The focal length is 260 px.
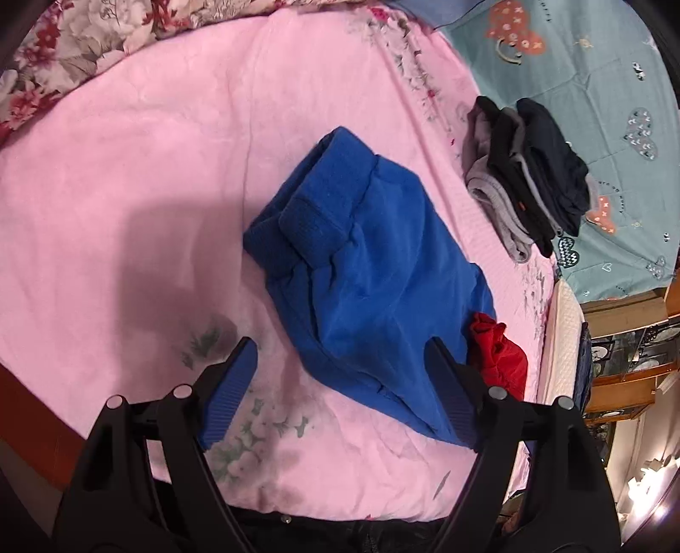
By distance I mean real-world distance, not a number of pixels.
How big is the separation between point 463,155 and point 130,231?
434mm

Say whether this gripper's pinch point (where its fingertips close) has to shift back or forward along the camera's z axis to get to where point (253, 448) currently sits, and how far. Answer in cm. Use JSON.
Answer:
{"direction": "back", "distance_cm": 2.1}

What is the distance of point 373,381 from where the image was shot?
0.14 m

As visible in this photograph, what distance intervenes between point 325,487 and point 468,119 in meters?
0.57

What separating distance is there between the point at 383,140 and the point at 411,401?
0.24 meters

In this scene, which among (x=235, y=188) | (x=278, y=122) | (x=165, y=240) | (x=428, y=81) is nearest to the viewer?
(x=165, y=240)

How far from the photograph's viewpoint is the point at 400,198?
167 millimetres

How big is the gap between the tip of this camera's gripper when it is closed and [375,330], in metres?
0.03

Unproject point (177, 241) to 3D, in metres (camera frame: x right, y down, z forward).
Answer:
(-0.084, -0.015, 0.116)

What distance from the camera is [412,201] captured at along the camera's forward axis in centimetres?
17.4

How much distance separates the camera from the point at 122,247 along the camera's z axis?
9.5 cm

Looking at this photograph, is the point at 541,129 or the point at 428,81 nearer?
the point at 541,129

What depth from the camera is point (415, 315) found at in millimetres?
199

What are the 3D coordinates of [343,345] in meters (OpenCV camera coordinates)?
(0.002, 0.039, 0.133)

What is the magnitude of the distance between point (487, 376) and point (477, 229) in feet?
0.71

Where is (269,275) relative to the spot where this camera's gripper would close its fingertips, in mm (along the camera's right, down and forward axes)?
(-39, -32, 11)

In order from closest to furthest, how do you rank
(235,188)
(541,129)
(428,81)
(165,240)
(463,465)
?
1. (165,240)
2. (235,188)
3. (463,465)
4. (541,129)
5. (428,81)

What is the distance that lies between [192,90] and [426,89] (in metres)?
0.35

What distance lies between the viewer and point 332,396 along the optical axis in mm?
149

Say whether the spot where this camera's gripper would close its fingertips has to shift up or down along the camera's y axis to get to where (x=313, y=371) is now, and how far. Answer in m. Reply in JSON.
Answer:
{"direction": "down", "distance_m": 0.024}

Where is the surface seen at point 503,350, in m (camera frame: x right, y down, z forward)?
(0.199, 0.098, 0.261)

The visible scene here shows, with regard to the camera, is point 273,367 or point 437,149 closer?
point 273,367

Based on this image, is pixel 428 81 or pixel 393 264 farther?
pixel 428 81

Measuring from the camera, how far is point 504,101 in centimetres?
46.0

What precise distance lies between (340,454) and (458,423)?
103mm

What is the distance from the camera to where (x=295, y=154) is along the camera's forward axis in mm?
180

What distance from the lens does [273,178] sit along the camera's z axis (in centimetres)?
16.5
